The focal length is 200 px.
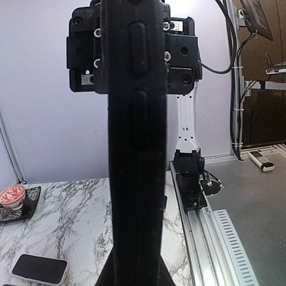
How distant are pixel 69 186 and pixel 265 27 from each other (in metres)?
0.979

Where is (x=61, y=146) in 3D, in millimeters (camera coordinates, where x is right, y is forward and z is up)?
(-350, 818, -13)

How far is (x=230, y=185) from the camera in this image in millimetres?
613

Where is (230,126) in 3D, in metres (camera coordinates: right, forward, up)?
(0.361, 0.777, 0.071)

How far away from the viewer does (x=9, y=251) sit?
0.425m

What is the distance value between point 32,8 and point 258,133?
275.7 centimetres

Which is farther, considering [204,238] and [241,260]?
[204,238]

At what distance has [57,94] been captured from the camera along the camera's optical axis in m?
0.737

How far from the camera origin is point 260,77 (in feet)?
2.193

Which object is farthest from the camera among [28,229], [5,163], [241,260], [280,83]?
[5,163]

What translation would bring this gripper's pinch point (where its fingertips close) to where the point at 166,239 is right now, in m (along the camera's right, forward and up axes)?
(0.063, 0.355, -0.177)

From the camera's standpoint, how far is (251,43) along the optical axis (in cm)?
62.4

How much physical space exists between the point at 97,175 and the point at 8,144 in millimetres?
455

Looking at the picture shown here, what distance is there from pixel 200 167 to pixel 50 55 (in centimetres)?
67.7

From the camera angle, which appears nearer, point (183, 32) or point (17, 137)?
point (183, 32)

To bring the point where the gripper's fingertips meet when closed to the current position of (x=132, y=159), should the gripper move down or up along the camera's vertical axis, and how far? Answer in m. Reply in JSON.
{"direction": "up", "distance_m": 0.051}

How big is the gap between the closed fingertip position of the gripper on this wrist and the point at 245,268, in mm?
383

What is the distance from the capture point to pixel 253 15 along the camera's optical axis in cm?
49.3

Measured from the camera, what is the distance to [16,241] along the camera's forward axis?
46.3 cm

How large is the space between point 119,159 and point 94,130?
766 millimetres

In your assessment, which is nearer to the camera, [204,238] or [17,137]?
[204,238]

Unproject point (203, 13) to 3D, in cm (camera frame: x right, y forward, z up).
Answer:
(22.7, 61.2, 47.4)

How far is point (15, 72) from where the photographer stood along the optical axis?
698 mm

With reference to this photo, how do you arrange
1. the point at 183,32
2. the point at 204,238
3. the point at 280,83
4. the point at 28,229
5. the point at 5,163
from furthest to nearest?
the point at 5,163
the point at 280,83
the point at 28,229
the point at 204,238
the point at 183,32

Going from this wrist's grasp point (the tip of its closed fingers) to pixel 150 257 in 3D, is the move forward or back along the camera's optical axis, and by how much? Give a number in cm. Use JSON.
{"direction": "back", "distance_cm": 3.8}

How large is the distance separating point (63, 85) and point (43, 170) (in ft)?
1.361

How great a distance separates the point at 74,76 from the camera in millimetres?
150
